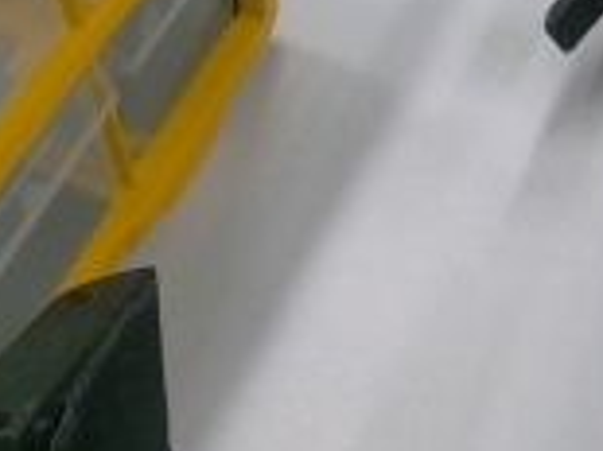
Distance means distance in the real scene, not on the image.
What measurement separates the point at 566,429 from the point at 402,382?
0.072 m

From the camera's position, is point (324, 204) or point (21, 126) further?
point (324, 204)

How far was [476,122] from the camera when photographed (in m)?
0.440

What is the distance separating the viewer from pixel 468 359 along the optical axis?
0.366 m

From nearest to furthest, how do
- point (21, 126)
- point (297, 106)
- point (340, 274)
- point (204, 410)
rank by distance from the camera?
point (21, 126), point (204, 410), point (340, 274), point (297, 106)

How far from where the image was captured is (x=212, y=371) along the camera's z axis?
36.7 centimetres

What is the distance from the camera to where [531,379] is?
36.0 cm

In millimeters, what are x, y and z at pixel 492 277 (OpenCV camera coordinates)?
(89, 25, 389)

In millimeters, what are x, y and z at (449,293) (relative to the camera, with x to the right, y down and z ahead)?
(69, 32, 385)

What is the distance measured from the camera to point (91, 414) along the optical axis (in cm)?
8.1

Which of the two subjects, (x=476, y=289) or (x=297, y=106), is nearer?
(x=476, y=289)

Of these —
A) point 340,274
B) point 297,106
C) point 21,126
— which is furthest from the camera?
point 297,106

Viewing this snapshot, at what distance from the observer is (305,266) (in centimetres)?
39.6

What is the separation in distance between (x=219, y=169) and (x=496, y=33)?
0.173 m

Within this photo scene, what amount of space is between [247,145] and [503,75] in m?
0.143

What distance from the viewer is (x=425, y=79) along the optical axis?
45.7 cm

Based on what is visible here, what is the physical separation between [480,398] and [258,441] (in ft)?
0.318

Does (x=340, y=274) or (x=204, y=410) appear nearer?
(x=204, y=410)

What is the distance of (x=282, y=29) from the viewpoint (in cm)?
47.9

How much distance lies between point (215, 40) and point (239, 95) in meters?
0.031

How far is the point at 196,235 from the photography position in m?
0.407

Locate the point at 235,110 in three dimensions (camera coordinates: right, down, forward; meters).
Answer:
(-0.033, -0.058, 0.449)

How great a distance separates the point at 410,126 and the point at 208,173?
0.106 meters
